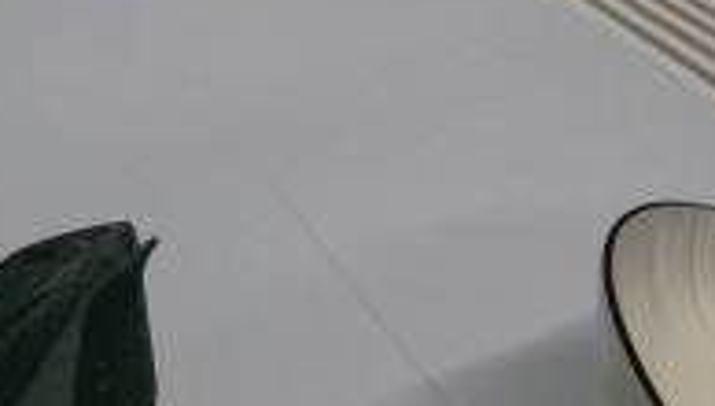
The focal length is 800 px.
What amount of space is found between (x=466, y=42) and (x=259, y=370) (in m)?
0.226

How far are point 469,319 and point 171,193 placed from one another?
0.373 feet

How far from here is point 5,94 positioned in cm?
32.8

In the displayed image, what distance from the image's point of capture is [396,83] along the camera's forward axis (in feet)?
1.189

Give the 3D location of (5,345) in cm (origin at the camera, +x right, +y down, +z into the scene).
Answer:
(-2.8, 1.1, 6.7)

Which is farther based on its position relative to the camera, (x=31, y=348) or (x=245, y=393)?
(x=245, y=393)

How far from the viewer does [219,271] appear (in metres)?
0.261

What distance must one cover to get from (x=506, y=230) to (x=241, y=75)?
0.140m

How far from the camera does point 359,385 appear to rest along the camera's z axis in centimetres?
22.9

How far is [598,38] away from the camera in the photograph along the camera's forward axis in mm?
414

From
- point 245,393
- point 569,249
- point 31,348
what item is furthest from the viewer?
point 569,249

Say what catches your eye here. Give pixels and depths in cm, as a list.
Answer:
- white sheet (234, 142): 31.7 cm

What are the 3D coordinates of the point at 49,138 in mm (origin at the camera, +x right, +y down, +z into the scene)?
(-111, -24, 308)

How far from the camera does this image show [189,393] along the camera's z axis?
8.78 inches

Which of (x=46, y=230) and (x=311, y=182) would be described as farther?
(x=311, y=182)

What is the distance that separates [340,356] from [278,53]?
0.179 metres

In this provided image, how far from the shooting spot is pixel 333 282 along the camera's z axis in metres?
0.261

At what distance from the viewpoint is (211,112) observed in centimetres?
33.0
